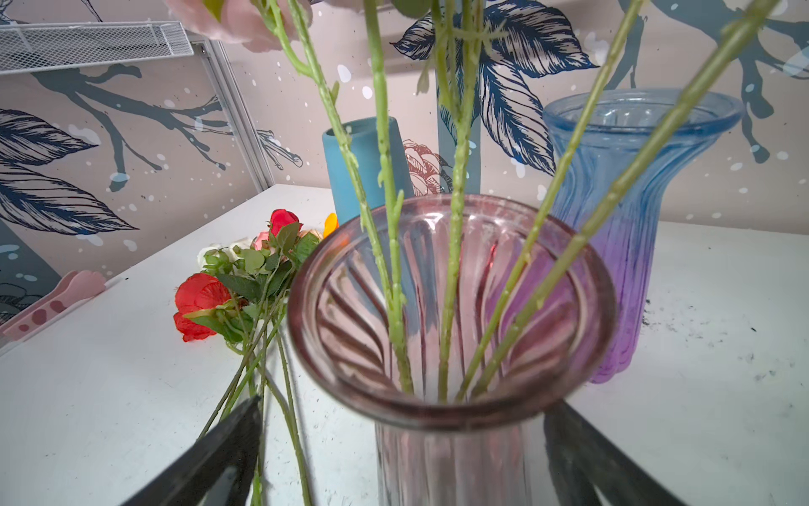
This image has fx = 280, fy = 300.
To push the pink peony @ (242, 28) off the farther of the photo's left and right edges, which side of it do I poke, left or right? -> left
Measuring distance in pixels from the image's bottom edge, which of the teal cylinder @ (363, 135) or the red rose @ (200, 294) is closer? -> the red rose
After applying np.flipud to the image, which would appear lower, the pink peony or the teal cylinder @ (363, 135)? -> the pink peony
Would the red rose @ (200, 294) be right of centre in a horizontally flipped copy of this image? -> yes
